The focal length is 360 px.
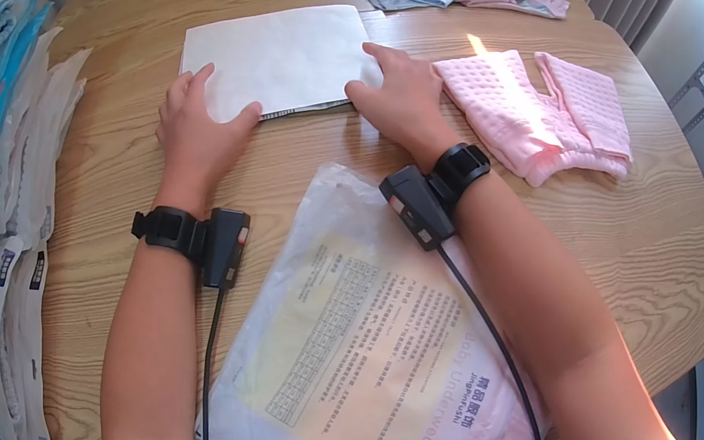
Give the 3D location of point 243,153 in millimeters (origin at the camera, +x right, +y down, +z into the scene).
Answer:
(-115, -72, 366)

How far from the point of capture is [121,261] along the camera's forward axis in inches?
12.64

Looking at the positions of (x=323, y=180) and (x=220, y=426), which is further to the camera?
(x=323, y=180)

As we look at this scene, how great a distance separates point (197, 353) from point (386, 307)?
17.3 cm

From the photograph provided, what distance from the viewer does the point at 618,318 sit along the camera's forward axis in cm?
29.7

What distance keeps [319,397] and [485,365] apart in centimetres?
13.8

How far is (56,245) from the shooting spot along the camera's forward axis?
326mm

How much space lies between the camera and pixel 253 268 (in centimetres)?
31.9

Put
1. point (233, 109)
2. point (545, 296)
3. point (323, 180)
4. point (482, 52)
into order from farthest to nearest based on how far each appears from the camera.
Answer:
point (482, 52)
point (233, 109)
point (323, 180)
point (545, 296)

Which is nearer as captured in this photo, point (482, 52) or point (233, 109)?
point (233, 109)

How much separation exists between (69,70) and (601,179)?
2.343 ft

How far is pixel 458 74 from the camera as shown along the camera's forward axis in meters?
0.378

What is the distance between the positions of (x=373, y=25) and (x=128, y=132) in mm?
358

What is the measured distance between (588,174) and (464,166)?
207mm

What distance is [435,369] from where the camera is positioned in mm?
261

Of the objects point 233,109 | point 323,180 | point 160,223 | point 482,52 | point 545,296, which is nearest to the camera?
point 545,296

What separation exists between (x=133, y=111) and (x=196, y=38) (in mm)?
135

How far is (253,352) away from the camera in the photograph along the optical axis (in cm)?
28.5

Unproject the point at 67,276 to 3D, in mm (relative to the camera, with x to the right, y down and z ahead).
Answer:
(-325, 63, 313)

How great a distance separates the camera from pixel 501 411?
24.5 cm

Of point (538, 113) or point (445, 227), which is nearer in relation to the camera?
point (445, 227)

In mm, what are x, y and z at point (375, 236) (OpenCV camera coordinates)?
(21, 14, 318)

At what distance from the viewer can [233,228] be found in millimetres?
294
